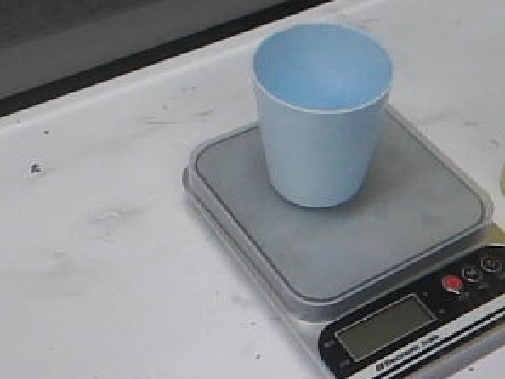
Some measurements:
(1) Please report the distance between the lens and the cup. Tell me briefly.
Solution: It's 46.4 cm away.
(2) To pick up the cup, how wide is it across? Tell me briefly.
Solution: I'd estimate 6.4 cm.
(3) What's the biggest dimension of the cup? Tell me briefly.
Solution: around 10.0 cm
